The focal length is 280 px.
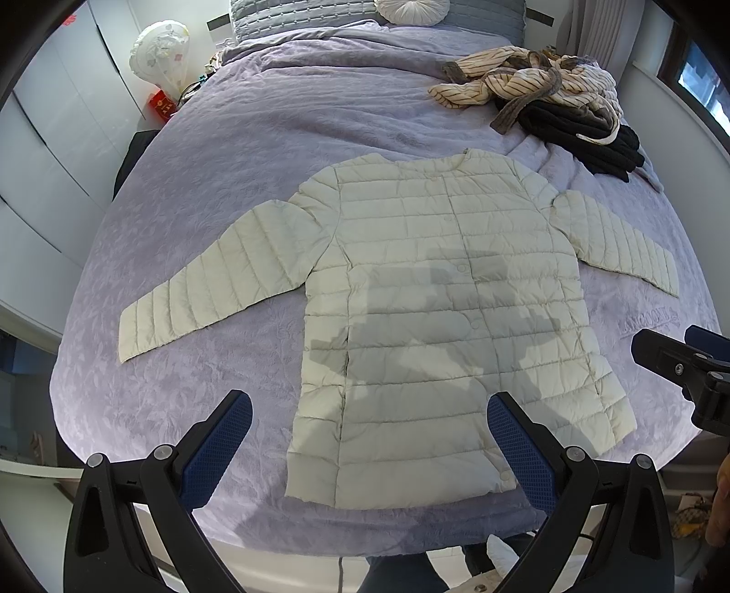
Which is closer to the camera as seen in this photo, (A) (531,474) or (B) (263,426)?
(A) (531,474)

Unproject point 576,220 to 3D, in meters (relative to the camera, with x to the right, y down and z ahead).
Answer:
(0.357, -0.154, 0.357)

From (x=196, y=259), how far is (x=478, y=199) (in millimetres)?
481

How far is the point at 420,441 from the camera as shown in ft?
0.870

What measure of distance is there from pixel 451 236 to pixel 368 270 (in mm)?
124

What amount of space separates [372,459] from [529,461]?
22.0 centimetres

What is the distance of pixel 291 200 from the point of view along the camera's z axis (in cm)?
42.0

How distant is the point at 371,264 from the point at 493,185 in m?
0.259

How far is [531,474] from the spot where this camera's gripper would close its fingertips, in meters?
0.084

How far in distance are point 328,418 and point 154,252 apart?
484mm

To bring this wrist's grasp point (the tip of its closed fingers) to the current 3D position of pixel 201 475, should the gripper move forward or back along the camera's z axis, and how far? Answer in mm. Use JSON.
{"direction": "back", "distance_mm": 62}

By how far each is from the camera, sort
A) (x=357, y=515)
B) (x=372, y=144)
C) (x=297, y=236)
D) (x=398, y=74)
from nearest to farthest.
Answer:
(x=357, y=515) → (x=297, y=236) → (x=372, y=144) → (x=398, y=74)

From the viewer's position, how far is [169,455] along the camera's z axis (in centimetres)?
6.5

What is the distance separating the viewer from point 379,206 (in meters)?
0.400

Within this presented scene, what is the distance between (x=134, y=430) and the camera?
306 mm

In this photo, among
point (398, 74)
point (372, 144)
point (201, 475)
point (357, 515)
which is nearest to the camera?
point (201, 475)

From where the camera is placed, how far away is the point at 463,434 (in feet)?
0.860

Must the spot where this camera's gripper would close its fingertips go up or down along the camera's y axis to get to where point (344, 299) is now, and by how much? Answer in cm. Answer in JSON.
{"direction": "up", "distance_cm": 4.9}

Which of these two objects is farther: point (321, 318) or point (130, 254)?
point (130, 254)

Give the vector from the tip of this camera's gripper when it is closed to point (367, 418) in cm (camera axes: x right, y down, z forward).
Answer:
(0.3, 7.7, 15.1)

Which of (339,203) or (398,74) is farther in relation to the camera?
(398,74)

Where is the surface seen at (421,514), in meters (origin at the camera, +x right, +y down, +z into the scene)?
(0.065, 0.229, 0.254)

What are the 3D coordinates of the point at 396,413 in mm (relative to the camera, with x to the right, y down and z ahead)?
(34, 107, 281)

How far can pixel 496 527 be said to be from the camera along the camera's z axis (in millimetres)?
234

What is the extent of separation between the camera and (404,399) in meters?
0.287

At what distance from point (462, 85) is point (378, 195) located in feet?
1.671

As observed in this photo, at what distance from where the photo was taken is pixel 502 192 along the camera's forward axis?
395mm
